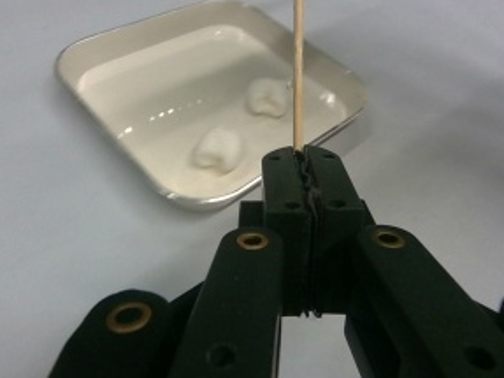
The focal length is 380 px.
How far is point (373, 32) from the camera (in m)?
0.33
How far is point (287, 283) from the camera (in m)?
0.08
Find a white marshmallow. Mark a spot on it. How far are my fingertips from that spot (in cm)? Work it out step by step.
Where the fingertips would meet: at (294, 192), depth ≈ 11.4 cm
White marshmallow: at (218, 150), depth ≈ 21.3 cm
Ahead = object depth - fingertip depth = 21.3 - 11.4 = 9.9 cm
Right of the fingertips ≈ -3.4 cm
Down from the fingertips ≈ -1.7 cm
Total distance = √(ahead² + right² + down²) = √(9.9² + (-3.4)² + (-1.7)²) = 10.6 cm
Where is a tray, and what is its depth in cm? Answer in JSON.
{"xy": [158, 74], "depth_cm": 25.3}
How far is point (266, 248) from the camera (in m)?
0.07
